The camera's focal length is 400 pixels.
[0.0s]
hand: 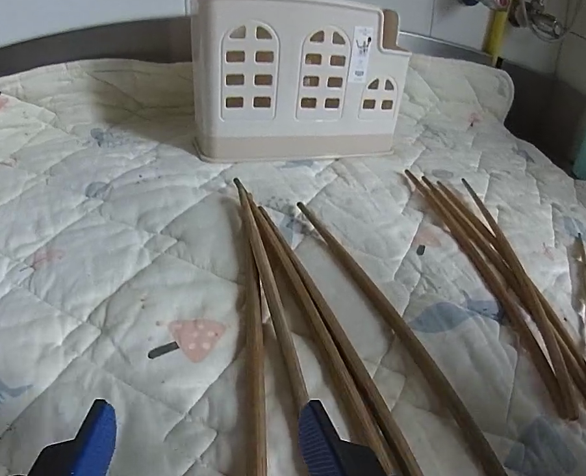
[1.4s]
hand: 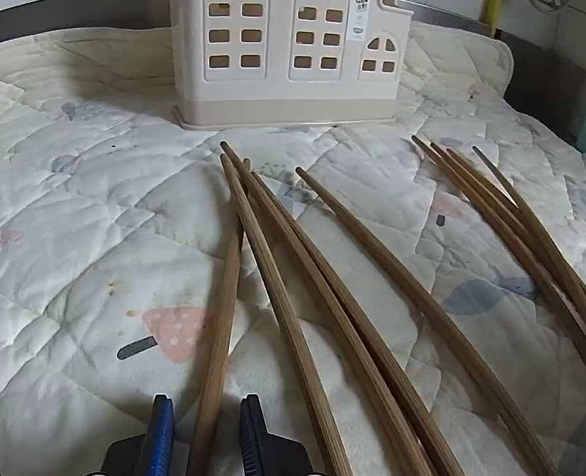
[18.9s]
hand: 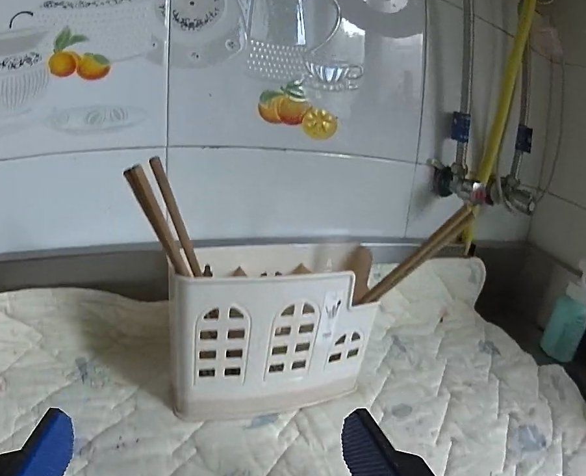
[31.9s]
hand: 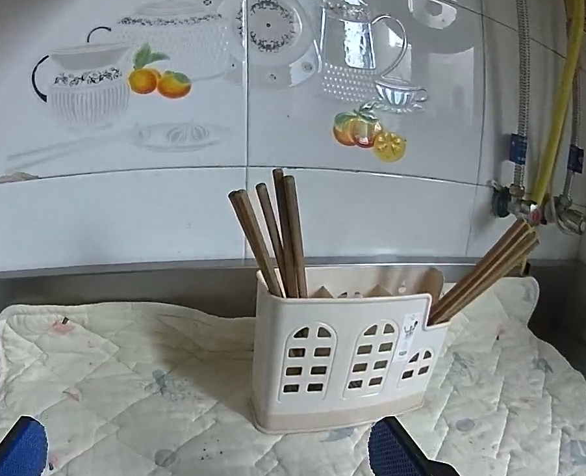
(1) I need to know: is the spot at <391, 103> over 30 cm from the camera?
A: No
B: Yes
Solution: B
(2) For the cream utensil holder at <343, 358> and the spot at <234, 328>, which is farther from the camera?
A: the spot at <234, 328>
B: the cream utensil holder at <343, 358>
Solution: A
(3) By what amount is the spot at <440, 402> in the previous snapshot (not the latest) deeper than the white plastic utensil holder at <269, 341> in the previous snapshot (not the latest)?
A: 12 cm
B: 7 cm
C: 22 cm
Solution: B
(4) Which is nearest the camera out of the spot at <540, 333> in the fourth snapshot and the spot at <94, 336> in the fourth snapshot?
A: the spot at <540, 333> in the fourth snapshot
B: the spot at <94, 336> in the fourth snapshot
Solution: B
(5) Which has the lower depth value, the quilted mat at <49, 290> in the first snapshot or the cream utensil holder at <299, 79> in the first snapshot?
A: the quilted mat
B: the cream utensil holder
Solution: A
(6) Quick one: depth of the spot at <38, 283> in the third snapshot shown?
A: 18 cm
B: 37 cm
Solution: B
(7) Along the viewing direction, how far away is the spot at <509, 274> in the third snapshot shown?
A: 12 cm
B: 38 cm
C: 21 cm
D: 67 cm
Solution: D
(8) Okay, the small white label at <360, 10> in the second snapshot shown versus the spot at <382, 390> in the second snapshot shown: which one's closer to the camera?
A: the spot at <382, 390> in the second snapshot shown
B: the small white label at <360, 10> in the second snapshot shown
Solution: A
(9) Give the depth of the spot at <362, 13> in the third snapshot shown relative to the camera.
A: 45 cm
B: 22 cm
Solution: A
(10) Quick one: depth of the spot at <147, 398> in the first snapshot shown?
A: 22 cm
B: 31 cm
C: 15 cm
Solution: C
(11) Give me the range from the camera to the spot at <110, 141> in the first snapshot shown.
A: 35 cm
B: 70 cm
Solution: A
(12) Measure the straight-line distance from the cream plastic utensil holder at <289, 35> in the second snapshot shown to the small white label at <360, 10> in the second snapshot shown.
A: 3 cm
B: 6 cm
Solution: B
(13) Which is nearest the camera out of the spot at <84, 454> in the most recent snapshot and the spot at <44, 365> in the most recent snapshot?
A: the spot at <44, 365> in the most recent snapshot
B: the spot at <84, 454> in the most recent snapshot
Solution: B
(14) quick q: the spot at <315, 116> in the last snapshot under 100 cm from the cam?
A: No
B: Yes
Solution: B
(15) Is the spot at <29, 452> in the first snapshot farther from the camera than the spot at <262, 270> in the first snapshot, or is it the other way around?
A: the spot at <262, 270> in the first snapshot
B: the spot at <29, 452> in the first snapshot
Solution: A
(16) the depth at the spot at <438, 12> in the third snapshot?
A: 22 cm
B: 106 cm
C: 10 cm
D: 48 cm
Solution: D
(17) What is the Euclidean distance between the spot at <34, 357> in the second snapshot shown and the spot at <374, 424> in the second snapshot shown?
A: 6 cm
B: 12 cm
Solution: B
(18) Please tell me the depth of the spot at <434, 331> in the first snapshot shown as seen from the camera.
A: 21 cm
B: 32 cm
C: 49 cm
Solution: A
